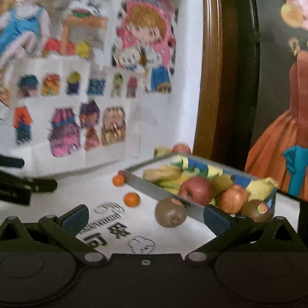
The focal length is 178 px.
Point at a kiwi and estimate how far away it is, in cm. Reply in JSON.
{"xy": [171, 212], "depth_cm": 29.3}
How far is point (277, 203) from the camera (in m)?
0.387
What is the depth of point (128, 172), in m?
0.432
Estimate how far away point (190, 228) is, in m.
0.305
